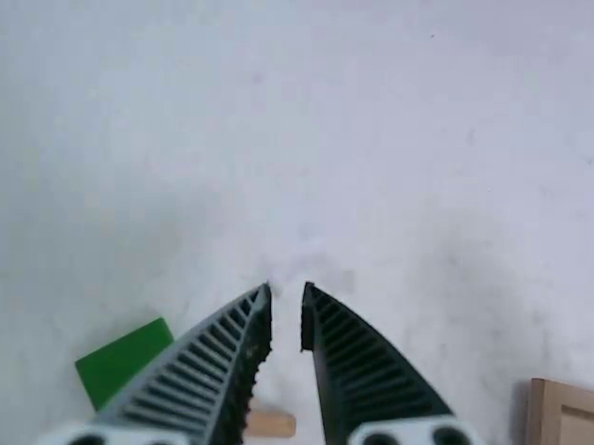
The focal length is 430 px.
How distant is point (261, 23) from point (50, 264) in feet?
0.511

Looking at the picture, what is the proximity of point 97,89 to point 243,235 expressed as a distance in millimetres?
97

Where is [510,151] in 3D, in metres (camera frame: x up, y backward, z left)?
(0.038, -0.233, -0.116)

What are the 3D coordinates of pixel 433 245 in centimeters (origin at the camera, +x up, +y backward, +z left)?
(-1.1, -21.0, -6.7)

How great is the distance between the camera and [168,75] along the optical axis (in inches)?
8.22

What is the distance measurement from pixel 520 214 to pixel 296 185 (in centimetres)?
11.9

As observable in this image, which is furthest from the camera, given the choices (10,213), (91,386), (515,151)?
(515,151)

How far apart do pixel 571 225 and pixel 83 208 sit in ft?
0.790

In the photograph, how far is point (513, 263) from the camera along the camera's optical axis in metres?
0.215

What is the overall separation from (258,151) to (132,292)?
0.085 m

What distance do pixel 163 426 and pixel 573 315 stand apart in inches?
8.31

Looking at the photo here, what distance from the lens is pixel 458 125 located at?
23.2 cm

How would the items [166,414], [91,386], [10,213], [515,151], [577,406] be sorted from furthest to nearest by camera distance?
[515,151] → [577,406] → [10,213] → [91,386] → [166,414]

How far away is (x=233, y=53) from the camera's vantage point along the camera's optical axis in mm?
219

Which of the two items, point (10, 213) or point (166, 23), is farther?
point (166, 23)

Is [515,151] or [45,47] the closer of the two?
[45,47]

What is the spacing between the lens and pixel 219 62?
21.6 centimetres

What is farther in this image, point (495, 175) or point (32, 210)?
point (495, 175)

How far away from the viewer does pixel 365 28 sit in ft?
0.782

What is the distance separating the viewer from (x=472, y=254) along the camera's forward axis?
0.212 meters

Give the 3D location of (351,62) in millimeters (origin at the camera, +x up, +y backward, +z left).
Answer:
(86, -230, -29)

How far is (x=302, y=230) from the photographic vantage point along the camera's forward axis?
19.9 centimetres

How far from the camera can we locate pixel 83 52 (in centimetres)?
20.4
